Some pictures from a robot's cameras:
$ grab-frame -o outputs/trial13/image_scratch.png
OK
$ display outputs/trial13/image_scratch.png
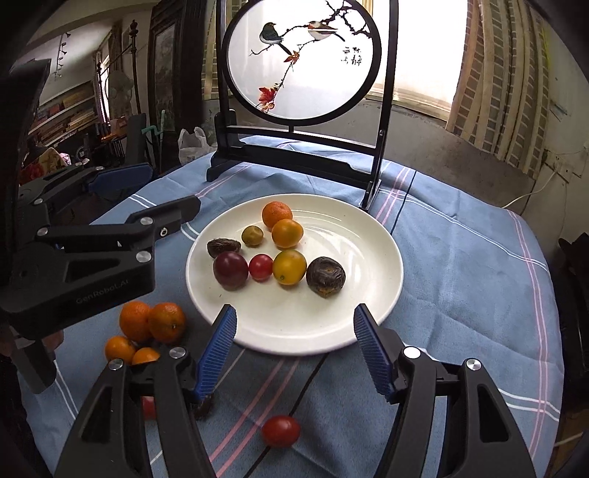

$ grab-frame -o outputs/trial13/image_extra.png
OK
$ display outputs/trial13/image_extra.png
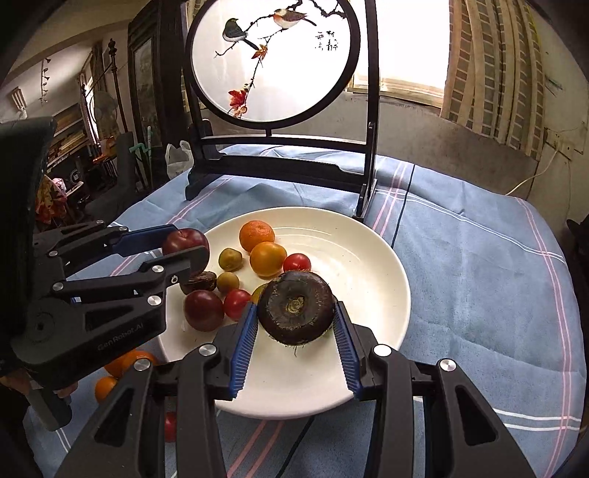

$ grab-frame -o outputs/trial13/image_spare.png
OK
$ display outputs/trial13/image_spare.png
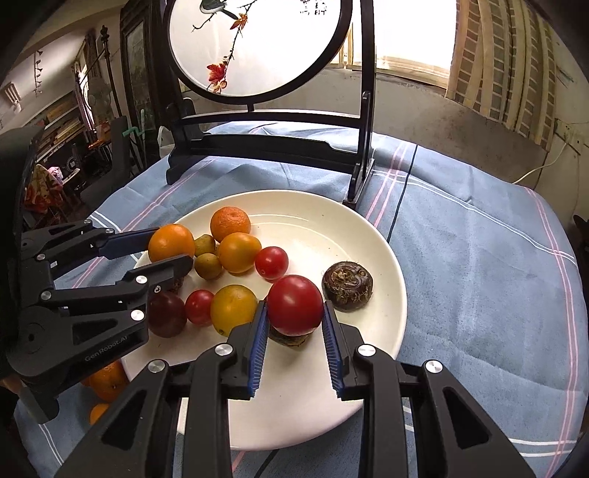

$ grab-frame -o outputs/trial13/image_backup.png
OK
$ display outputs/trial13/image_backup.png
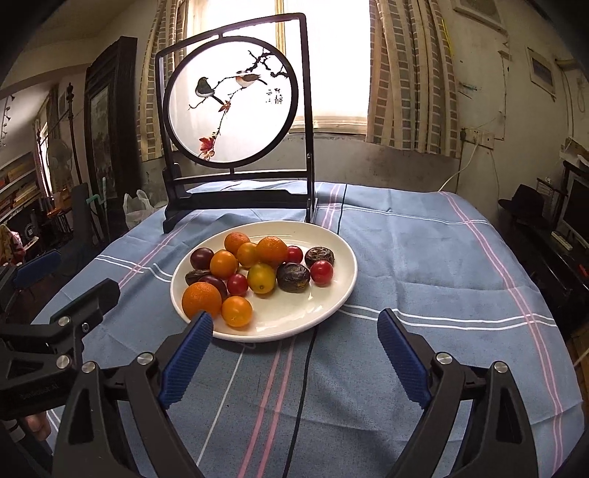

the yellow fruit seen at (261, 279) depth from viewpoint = 27.1 centimeters
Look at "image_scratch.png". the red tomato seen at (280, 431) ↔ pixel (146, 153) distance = 237.2 centimeters
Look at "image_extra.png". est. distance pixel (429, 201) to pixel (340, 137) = 74.0 centimeters
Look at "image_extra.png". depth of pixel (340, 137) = 95.2 centimeters
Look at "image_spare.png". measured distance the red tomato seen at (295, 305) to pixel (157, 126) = 160.5 centimeters
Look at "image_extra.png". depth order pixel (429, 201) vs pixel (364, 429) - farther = pixel (429, 201)
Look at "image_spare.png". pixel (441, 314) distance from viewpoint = 17.4 centimeters
